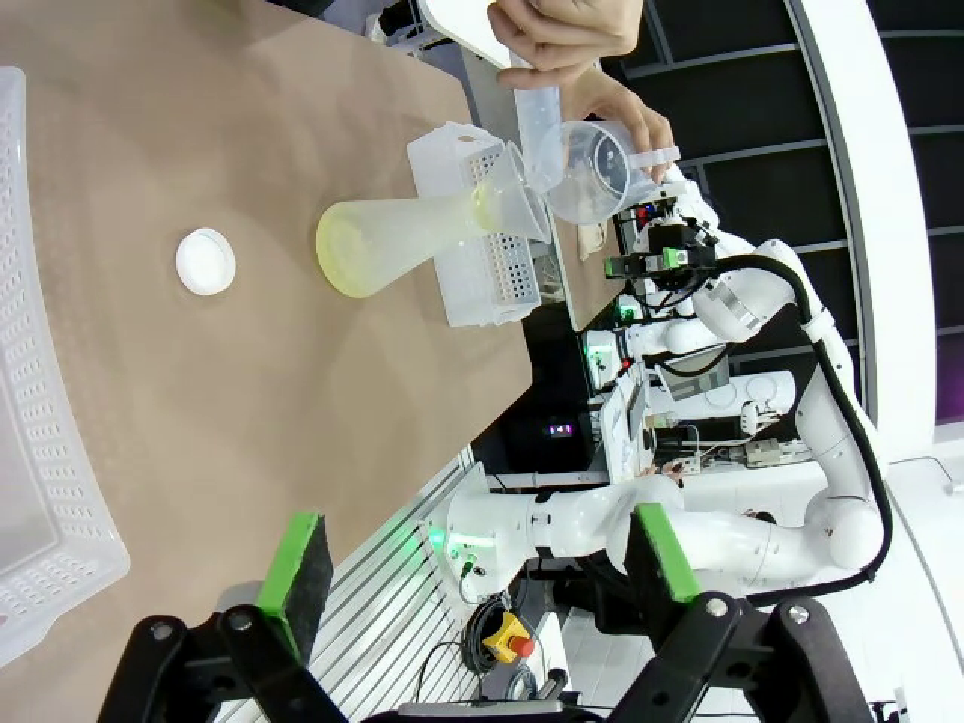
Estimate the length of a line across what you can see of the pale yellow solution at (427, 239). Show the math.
Real size ~ 17.3 cm
Opposite edges: (318, 254), (487, 232)
Apparent size = sqrt((487 - 318)**2 + (254 - 232)**2) = 170 px
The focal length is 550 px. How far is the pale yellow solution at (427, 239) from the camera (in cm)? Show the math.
Depth = focal length * real size / apparent size = 550 * 17.3 / 170 = 56.0 cm
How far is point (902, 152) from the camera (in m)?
3.37
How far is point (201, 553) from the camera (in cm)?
35.8
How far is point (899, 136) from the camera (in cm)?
333.3
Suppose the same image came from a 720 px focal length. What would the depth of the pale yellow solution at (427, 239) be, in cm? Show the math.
Depth = focal length * real size / apparent size = 720 * 17.3 / 170 = 73.3 cm
